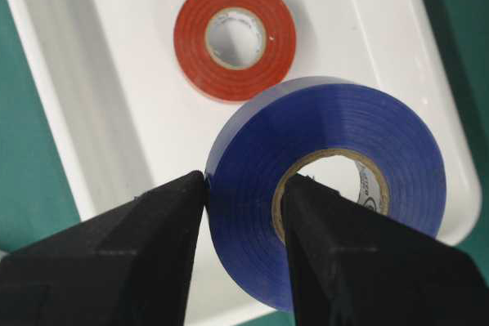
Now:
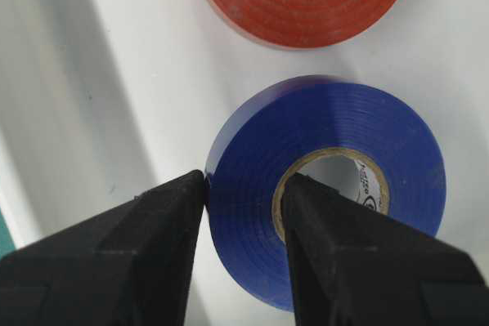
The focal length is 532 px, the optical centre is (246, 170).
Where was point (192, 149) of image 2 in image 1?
[175, 162]
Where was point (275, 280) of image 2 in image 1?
moved
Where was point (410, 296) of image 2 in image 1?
on the gripper
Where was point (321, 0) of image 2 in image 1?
[247, 75]
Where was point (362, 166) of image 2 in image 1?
moved
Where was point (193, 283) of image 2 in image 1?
hidden
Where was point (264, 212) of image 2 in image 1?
moved
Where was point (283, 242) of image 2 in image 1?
moved
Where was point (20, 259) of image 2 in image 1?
on the gripper
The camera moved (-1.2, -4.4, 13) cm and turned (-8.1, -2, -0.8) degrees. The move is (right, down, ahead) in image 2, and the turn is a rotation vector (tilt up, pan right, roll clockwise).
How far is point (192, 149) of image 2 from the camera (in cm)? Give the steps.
Same point in image 1: (175, 162)
Lens distortion: small
With the camera's turn undone = (175, 162) rotated by (8.1, 2, 0.8) degrees = (194, 85)
Parallax in y = 85 - 149 = -64 px
Pixels from centre = 85 - 170 = -85 px
Depth = (focal length * move down - pixels from centre * move ahead) / parallax = (532 * (-4.4) - (-85) * 13) / (-64) = (-2340.8 - (-1105)) / (-64) = -1235.8 / (-64) = 19.3 cm
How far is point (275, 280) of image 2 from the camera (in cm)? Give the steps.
Same point in image 1: it moved, so can't triangulate
Estimated depth ≈ 15.7 cm
